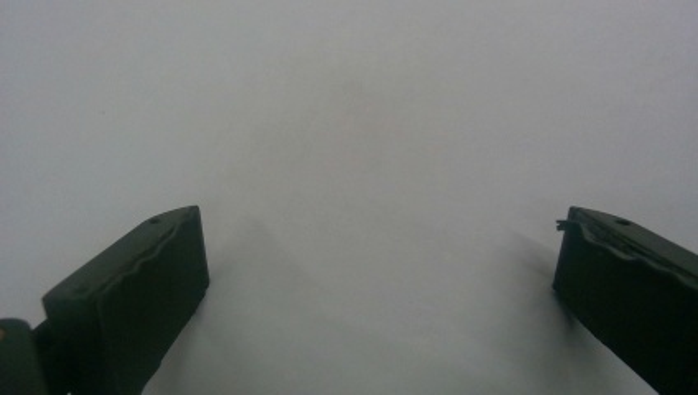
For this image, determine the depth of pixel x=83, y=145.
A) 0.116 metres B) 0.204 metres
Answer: A
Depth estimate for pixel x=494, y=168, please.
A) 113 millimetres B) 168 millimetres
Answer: A
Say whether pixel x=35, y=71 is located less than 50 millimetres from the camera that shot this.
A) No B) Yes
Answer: A
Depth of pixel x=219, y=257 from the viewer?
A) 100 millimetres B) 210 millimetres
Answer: A
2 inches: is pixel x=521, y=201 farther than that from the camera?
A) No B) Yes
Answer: B
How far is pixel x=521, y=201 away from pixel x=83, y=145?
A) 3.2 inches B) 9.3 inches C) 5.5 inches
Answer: C
